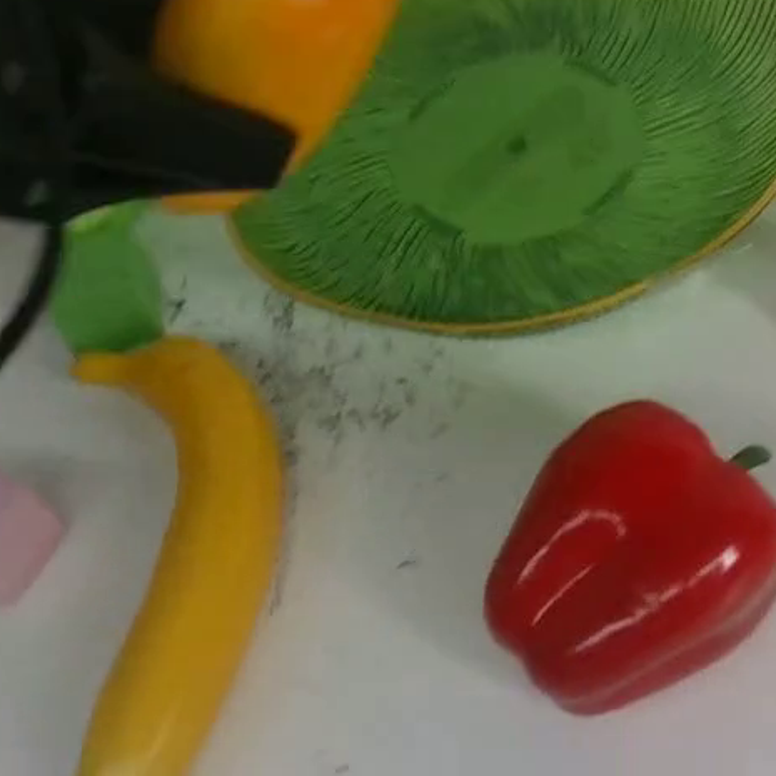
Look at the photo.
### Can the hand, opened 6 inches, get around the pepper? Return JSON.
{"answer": true}

